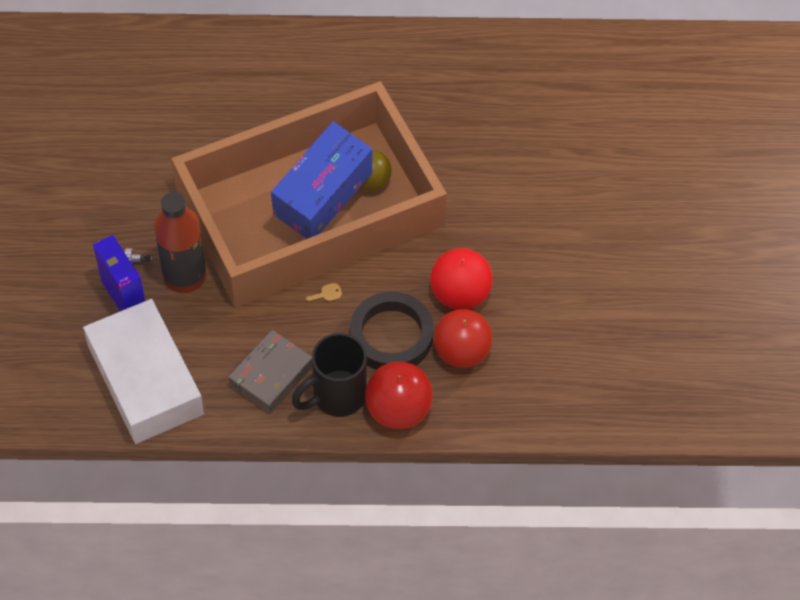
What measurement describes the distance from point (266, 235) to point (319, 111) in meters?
0.179

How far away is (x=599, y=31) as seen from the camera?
102.67 inches

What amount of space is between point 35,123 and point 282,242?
39.2cm

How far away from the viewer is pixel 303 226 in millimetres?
2342

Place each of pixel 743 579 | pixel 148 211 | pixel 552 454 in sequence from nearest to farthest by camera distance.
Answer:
pixel 743 579, pixel 552 454, pixel 148 211

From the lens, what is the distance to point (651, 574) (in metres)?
1.760

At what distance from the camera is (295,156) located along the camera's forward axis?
248.5 cm

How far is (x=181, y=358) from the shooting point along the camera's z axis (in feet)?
7.440

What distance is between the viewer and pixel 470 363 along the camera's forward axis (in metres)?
2.291

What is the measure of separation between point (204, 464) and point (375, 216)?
1.001 metres

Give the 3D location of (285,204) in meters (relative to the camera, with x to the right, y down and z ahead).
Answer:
(-0.144, -0.120, 2.321)

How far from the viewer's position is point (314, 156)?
7.673 ft

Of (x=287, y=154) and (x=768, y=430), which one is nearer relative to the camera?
(x=768, y=430)

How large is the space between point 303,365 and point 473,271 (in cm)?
24.4

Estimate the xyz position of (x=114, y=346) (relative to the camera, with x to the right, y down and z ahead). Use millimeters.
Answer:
(-352, 57, 2275)

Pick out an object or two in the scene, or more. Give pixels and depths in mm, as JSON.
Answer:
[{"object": "bottle", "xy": [179, 245], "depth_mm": 2278}]

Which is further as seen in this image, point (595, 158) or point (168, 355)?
point (595, 158)

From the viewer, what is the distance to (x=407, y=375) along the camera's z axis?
7.328 feet
